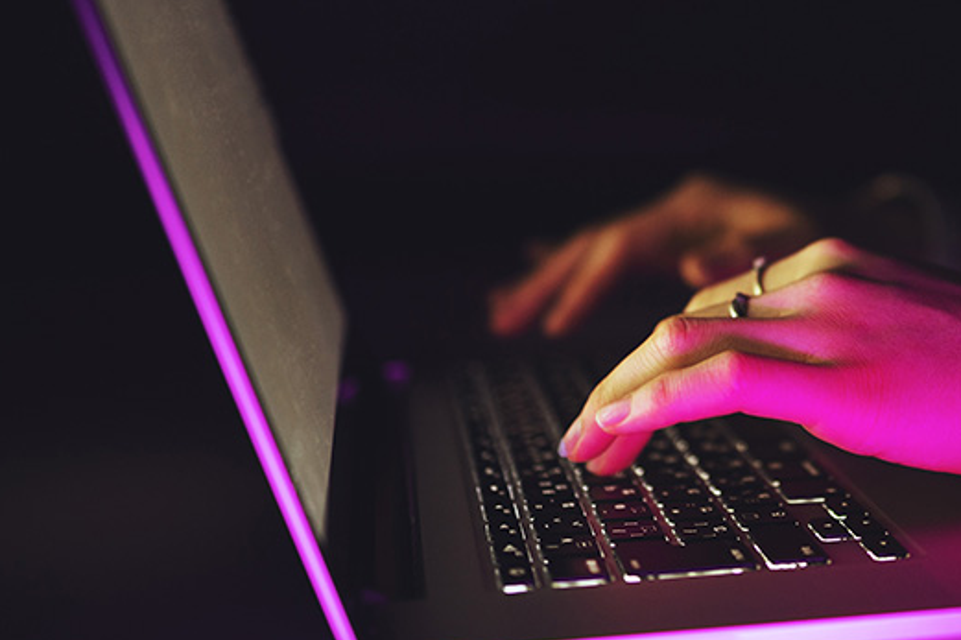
Prompt: In terms of depth, which comes first from the camera: the laptop keyboard at pixel (646, 502) or the surface at (834, 616)?
Response: The surface at (834, 616)

Prompt: How much is the distance from the laptop keyboard at pixel (646, 502) to the surface at (611, 465)? Give it in mm.
Response: 21 mm

Prompt: how far between the surface at (913, 380) and the surface at (834, 616)
Give it in mm.
Response: 91 mm

Prompt: Where along the depth axis is the surface at (611, 465), counting from the camera? Give it in mm.
Response: 363 mm

Prompt: Compute the depth of the surface at (913, 380) in camera coordinates. Give it in mm.
Response: 339 mm

